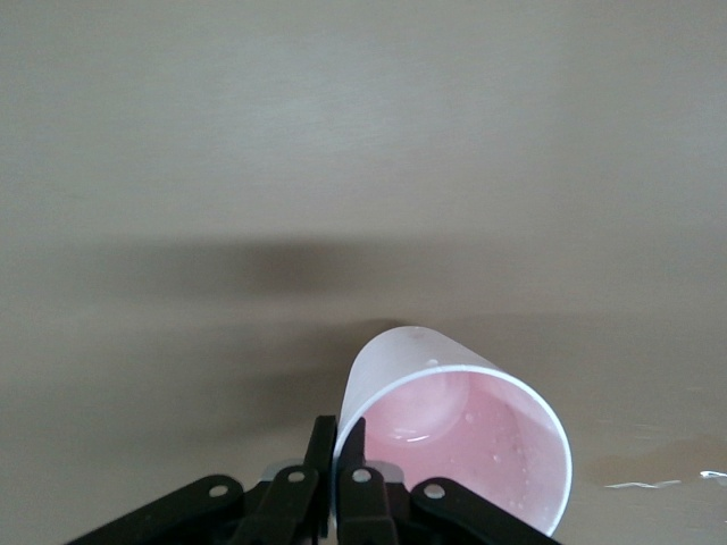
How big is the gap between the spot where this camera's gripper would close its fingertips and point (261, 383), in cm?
9.4

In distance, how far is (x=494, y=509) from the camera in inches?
4.04

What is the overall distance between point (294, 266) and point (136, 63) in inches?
4.77

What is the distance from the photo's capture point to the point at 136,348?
0.233 metres

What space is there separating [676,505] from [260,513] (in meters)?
0.324

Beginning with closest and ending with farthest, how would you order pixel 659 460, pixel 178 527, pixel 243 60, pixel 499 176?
pixel 178 527, pixel 243 60, pixel 499 176, pixel 659 460

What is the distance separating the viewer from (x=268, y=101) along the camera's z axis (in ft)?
0.705

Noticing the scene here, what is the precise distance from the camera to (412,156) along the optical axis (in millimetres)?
228

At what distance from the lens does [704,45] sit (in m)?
0.234

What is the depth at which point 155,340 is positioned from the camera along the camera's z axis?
0.233 meters

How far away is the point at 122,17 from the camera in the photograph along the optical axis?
0.200 metres

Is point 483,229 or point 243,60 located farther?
point 483,229

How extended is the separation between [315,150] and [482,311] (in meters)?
0.127

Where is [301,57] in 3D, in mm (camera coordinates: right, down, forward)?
(-32, -107, 213)

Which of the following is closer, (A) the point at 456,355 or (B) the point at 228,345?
(A) the point at 456,355

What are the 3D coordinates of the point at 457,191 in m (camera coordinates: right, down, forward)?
(0.048, -0.046, 0.235)

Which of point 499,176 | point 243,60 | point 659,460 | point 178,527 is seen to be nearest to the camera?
point 178,527

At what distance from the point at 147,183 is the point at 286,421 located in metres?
0.148

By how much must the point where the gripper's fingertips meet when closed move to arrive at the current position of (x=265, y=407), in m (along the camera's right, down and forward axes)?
(-0.047, 0.011, 0.084)

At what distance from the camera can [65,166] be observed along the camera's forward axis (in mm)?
211

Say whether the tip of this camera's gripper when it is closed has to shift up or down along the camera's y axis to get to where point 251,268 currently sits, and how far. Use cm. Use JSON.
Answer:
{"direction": "up", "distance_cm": 6.7}

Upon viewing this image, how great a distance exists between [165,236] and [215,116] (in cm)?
6.5

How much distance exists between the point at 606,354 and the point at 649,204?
9.1 centimetres

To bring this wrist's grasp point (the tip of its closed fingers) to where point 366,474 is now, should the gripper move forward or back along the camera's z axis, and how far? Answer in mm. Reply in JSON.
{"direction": "back", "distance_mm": 45}

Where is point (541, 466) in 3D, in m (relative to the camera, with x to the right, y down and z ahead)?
(0.057, 0.062, 0.143)

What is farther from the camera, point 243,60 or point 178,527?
point 243,60

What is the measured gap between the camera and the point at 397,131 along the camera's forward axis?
0.225 m
